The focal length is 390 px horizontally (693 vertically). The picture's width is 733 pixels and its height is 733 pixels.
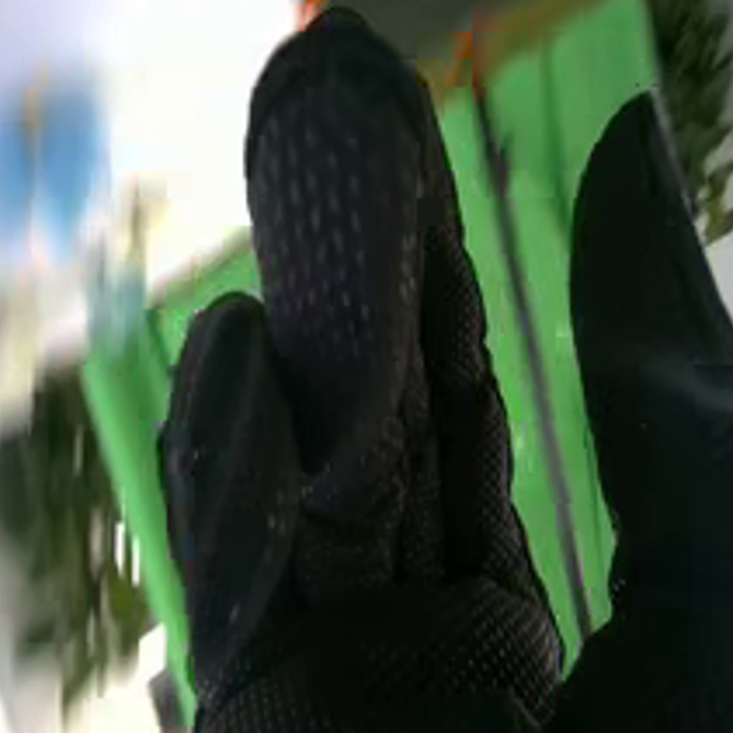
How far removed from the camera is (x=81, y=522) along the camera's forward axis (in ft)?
8.046

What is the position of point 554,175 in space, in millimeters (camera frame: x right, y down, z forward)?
(627, -359, 1304)

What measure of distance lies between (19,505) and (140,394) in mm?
1775

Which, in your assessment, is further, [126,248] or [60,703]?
[60,703]

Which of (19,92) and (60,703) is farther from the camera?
(60,703)

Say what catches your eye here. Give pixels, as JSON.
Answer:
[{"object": "green cloth", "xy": [536, 307]}]

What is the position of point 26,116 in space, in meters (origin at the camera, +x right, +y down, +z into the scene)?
(-0.136, -0.056, 0.155)

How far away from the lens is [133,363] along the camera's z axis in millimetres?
1305

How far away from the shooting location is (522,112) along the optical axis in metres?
1.285

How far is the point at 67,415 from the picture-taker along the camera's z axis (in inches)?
95.77

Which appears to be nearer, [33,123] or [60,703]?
[33,123]

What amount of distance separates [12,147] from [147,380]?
51.16 inches

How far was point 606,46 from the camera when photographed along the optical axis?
4.331 ft

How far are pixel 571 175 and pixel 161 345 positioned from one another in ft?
4.619

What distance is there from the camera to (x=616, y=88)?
132.7cm

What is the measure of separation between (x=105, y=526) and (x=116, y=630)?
0.392 meters

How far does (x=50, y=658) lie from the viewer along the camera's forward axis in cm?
235.4

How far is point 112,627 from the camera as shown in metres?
2.531
